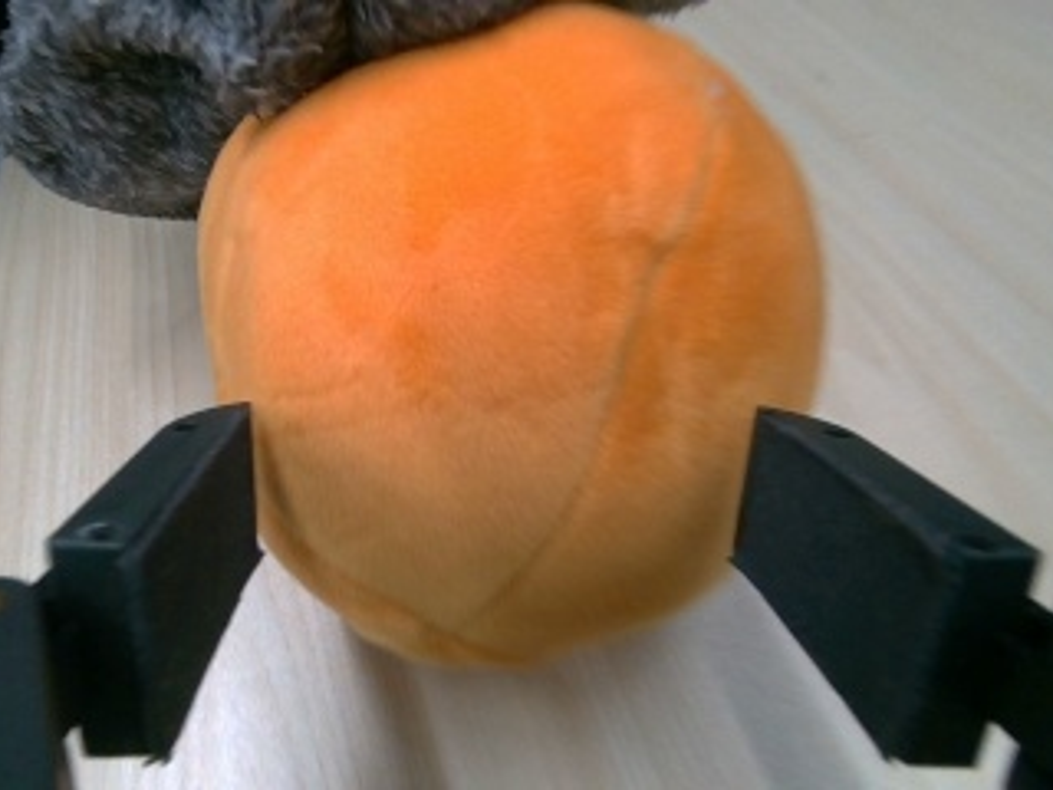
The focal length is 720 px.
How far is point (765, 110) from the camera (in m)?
0.296
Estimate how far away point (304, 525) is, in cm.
9.8
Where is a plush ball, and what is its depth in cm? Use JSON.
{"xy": [511, 255], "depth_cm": 10.7}
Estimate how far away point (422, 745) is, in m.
0.144
